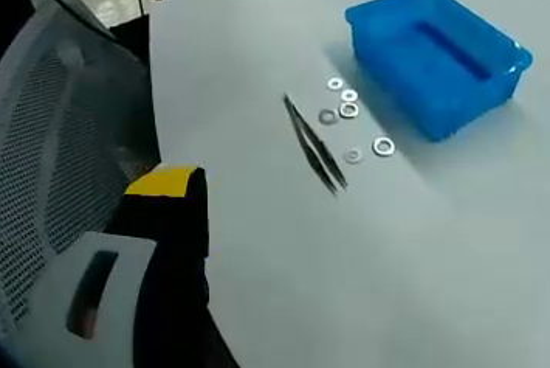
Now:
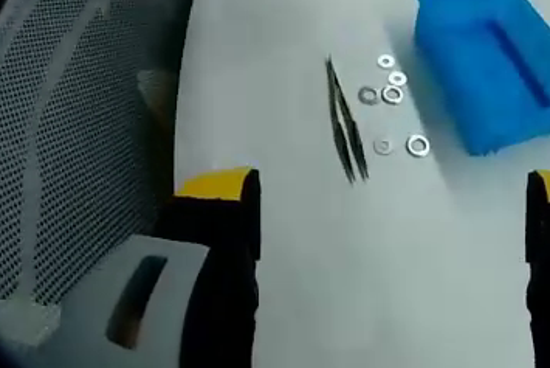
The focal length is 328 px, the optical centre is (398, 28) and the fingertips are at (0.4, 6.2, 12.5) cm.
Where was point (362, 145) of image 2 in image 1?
[334, 159]
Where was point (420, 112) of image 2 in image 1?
[377, 118]
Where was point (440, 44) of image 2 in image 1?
[379, 54]
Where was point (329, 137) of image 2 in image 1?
[303, 161]
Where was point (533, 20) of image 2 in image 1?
[458, 11]
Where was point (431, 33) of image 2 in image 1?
[368, 47]
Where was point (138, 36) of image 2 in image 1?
[113, 122]
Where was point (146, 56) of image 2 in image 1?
[125, 140]
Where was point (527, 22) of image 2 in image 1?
[453, 14]
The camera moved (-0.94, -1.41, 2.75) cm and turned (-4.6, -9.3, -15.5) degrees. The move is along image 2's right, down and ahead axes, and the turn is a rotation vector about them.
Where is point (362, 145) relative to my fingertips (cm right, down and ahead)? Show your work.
In image 1: (334, 159)
Lens distortion: too large to triangulate
Depth by eye: about 24.0 cm
Right of the camera: about -2.8 cm
Down from the camera: about 9.0 cm
Offset = (right, down, depth) - fingertips = (-2.8, 9.0, 24.0) - (0.4, 6.2, 12.5) = (-3.2, 2.8, 11.5) cm
Would the fingertips close on that exact spot? no
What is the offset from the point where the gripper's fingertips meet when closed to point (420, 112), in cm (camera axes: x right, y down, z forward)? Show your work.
In image 1: (377, 118)
Lens distortion: small
Corrected for the turn = (377, 118) rotated by (4.6, 9.3, 15.5) degrees = (410, 89)
Shift in y = 89 - 112 = -23 px
Pixels from centre = 89 - 28 = 61 px
Depth = (focal length * move down - pixels from centre * move ahead) / shift = (328 * (-1.41) - 61 * 2.75) / (-23) = (-462.48 - 167.75) / (-23) = -630.23 / (-23) = 27.4 cm
Right of the camera: about 1.9 cm
Down from the camera: about 7.2 cm
Offset = (right, down, depth) - fingertips = (1.9, 7.2, 27.4) - (0.4, 6.2, 12.5) = (1.5, 1.0, 14.9) cm
Would the fingertips close on that exact spot? no
